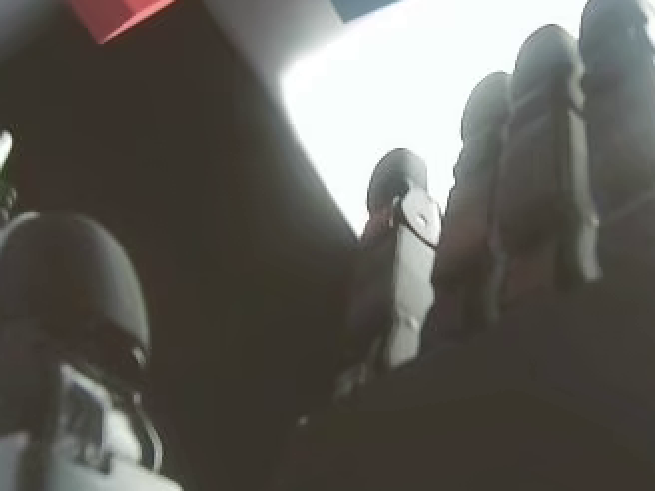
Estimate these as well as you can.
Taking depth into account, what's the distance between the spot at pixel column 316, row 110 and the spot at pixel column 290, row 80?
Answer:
37 mm.
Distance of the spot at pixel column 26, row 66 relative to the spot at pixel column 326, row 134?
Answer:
371 mm.
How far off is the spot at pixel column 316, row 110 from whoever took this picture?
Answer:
654 mm.
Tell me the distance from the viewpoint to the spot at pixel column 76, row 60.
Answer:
805 mm.
